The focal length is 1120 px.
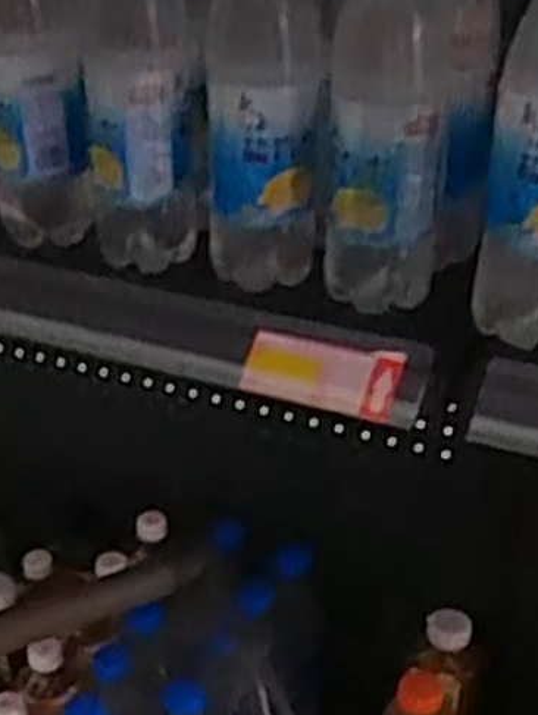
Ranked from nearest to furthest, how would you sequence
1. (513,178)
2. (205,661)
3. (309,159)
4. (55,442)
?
(513,178)
(309,159)
(205,661)
(55,442)

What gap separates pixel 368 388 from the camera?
64.7 centimetres

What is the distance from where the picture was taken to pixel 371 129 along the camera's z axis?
0.64m

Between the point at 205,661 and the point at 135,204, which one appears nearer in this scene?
the point at 135,204

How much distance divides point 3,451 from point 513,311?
2.127 feet

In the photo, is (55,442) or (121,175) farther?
(55,442)

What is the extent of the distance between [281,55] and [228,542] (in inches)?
20.84

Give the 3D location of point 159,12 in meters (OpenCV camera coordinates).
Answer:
(-0.066, -0.204, 0.696)

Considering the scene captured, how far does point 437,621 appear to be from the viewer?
3.272 ft

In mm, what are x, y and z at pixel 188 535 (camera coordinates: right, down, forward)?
(-80, 177, 1106)

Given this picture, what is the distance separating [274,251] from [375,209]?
104mm

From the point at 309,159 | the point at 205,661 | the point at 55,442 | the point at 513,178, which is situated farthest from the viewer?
the point at 55,442

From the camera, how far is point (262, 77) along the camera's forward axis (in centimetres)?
70.1

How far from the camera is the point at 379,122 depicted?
0.64 metres

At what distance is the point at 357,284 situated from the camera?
707mm

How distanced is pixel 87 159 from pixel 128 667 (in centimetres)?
43.2

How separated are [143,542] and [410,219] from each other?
1.877ft

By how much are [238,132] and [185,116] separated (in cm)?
6.2

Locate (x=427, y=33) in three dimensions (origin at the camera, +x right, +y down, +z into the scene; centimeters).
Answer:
(9.1, -18.6, 67.8)

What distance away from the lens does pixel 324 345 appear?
66.9cm

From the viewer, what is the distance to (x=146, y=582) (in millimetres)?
687

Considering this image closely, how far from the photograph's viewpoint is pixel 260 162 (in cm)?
68.5
